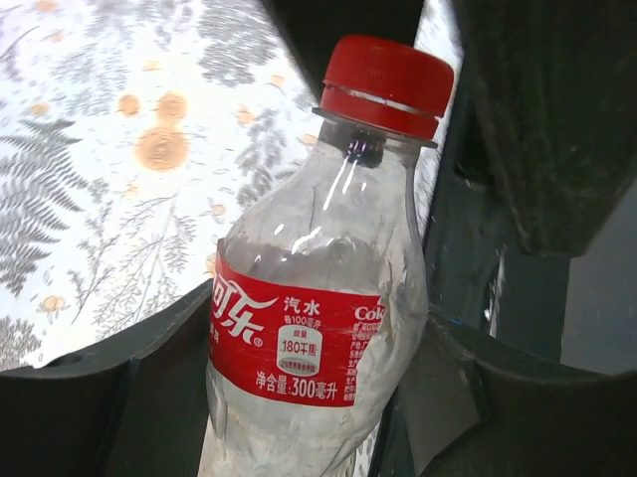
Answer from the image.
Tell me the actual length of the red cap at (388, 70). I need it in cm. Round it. I make the red cap at (388, 70) about 3 cm.
